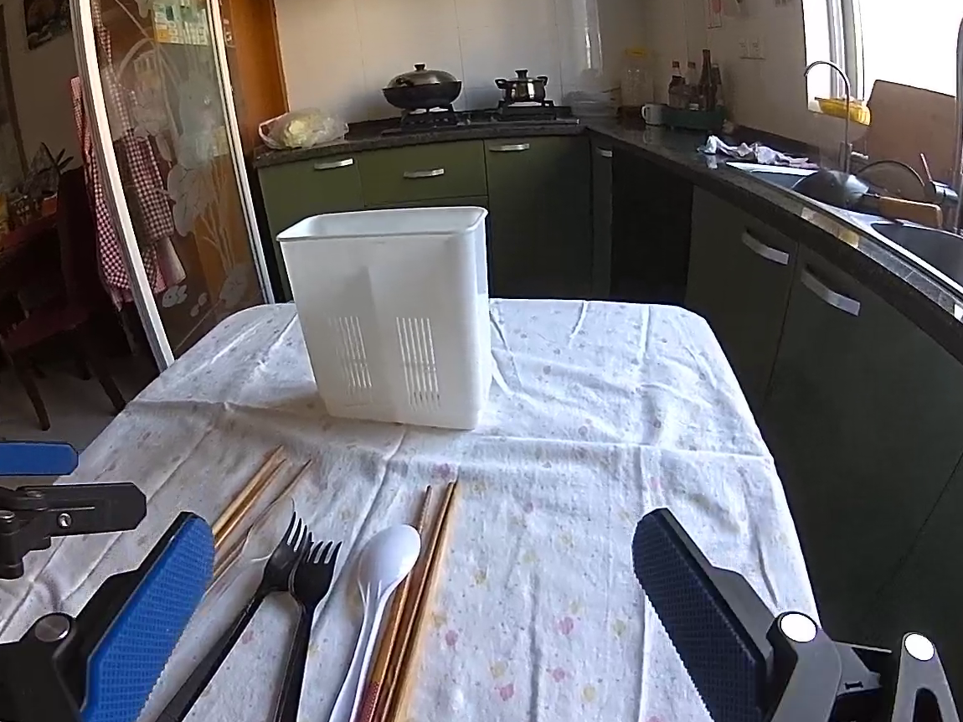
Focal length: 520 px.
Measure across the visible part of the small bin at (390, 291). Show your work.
Actual size ≈ 16.5 cm
Edge pixels: (382, 210), (388, 421)
Size in the image = √((388 − 382)² + (421 − 210)²) = 211 px
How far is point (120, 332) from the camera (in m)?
2.290
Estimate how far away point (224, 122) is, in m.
1.632
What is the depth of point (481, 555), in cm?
29.4
